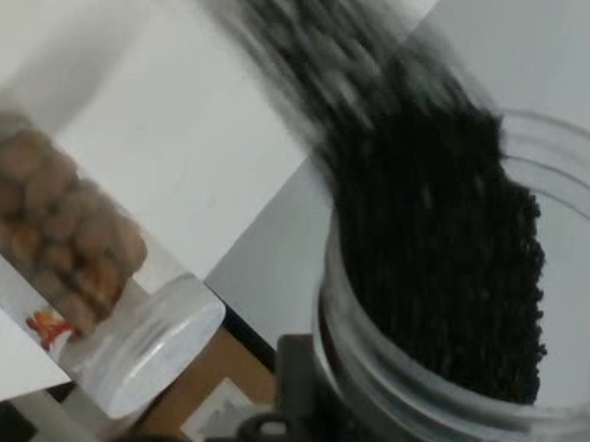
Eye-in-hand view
> how far away is the spot at (156, 404) from the camera in this shot
143 centimetres
> Camera distance of the spot at (252, 78)?
60 centimetres
> Give me the range from the camera to the spot at (226, 168).
68 centimetres
> Compute the depth of the spot at (212, 68) in camera coordinates.
55 centimetres
